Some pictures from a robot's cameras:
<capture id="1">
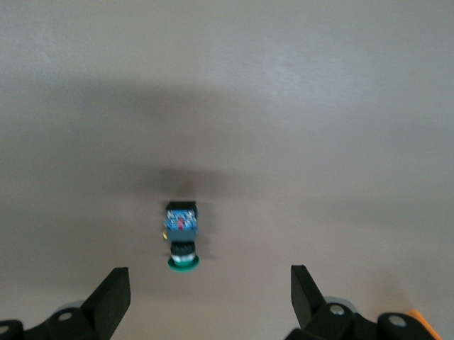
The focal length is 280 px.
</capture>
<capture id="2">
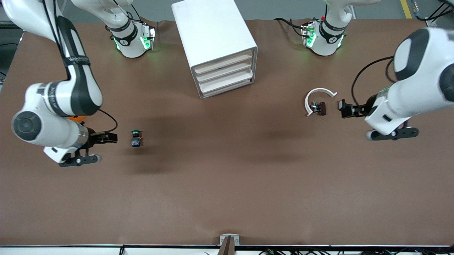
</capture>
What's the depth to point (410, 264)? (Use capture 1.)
34.6 centimeters
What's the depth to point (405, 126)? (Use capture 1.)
29.3 centimeters
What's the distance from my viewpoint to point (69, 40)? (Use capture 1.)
26.9 centimeters
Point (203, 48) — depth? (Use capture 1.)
27.1 centimeters
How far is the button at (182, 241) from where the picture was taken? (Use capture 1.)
31.1 centimeters
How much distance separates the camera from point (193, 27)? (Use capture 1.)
26.5 centimeters
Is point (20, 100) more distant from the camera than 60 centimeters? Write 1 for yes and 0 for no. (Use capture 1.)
0
